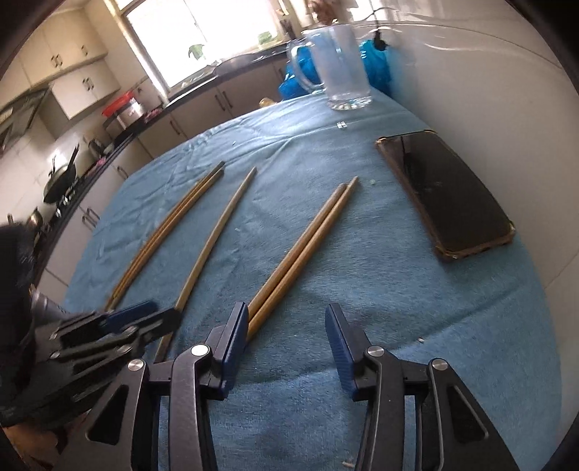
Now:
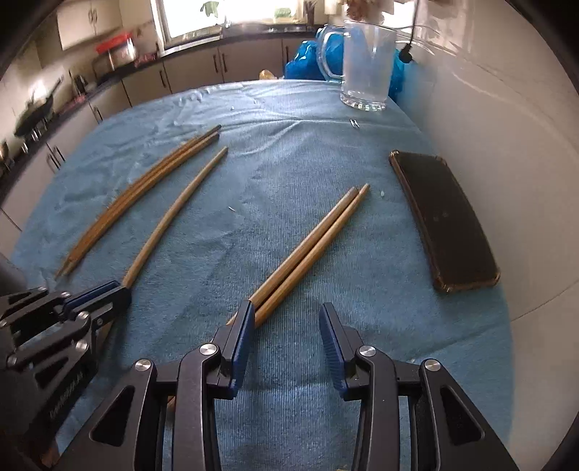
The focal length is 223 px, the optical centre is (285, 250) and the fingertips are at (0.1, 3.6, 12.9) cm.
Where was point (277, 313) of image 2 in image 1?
[278, 310]
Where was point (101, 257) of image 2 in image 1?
[139, 289]
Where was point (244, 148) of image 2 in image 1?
[246, 175]
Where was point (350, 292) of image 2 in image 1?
[346, 280]
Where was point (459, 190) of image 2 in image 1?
[453, 155]
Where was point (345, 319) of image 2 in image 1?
[343, 306]
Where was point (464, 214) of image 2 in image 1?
[460, 177]
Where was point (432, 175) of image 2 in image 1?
[421, 149]
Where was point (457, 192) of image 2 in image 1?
[450, 157]
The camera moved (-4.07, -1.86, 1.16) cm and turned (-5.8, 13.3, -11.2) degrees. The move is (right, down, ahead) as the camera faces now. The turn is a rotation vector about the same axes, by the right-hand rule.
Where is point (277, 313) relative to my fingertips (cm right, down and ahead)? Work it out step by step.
Match in image 1: (278, 310)
Lens distortion: small
Corrected for the turn = (278, 310) rotated by (5.8, -13.3, 11.2) degrees = (216, 281)
Shift in x = 216 - 277 = -61 px
Pixels from centre = 216 - 285 = -69 px
Depth = (focal length * move right - pixels from centre * move ahead) / shift = (223 * (-4.07) - (-69) * 1.16) / (-61) = (-907.61 - (-80.04)) / (-61) = -827.57 / (-61) = 13.6 cm
Right of the camera ≈ -0.5 cm
Down from the camera ≈ 4.0 cm
Offset = (right, down, depth) - fingertips = (-0.5, 4.0, 13.6) - (0.1, 3.6, 12.9) = (-0.6, 0.4, 0.7) cm
Between the fingers? maybe
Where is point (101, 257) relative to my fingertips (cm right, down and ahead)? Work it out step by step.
Match in image 1: (139, 289)
Lens distortion: too large to triangulate
Depth by eye ≈ 15.9 cm
Right of the camera ≈ -17.5 cm
Down from the camera ≈ 0.6 cm
Offset = (right, down, depth) - fingertips = (-17.5, 0.6, 15.9) - (0.1, 3.6, 12.9) = (-17.6, -3.0, 3.0) cm
Between the fingers? no
